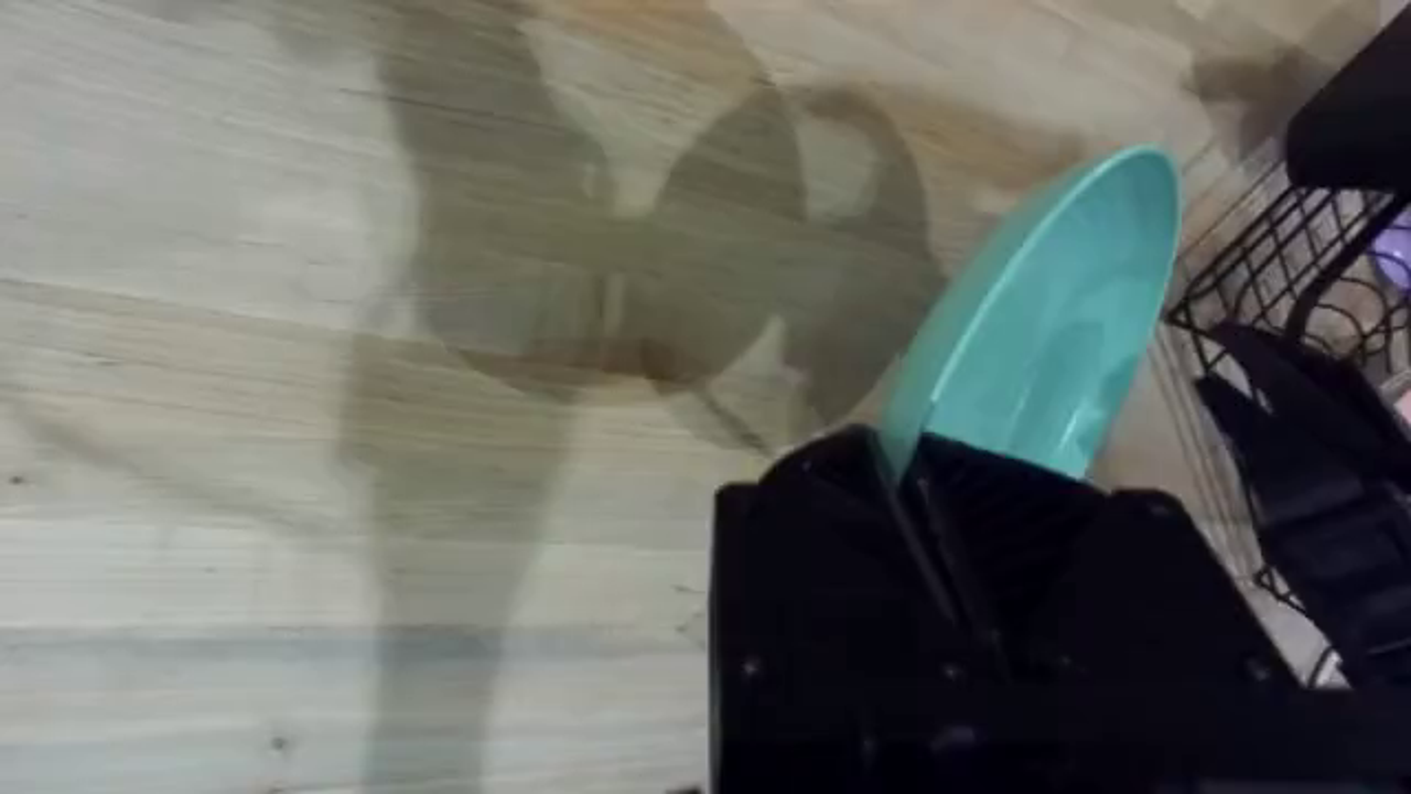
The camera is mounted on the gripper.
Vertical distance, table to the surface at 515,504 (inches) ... 0.0
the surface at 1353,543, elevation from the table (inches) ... 7.2
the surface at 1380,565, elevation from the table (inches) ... 7.7
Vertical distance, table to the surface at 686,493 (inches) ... 0.0
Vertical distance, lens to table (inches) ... 13.9
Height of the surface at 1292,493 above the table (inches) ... 6.2
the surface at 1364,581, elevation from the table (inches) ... 7.6
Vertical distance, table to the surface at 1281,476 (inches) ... 6.0
